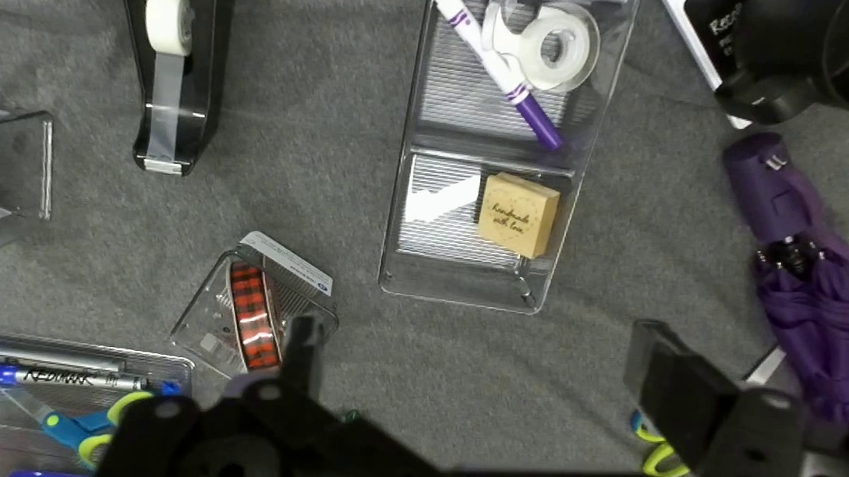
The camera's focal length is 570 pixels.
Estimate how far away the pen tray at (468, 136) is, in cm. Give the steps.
Real size ≈ 14.1 cm
Opposite edges: (405, 124), (590, 156)
Apparent size = √((590 - 405)² + (156 - 124)²) = 188 px
Distance = focal length · real size / apparent size = 570 · 14.1 / 188 = 42.8 cm
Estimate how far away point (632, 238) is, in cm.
47.2
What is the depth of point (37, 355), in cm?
52.8
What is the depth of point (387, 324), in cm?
51.9
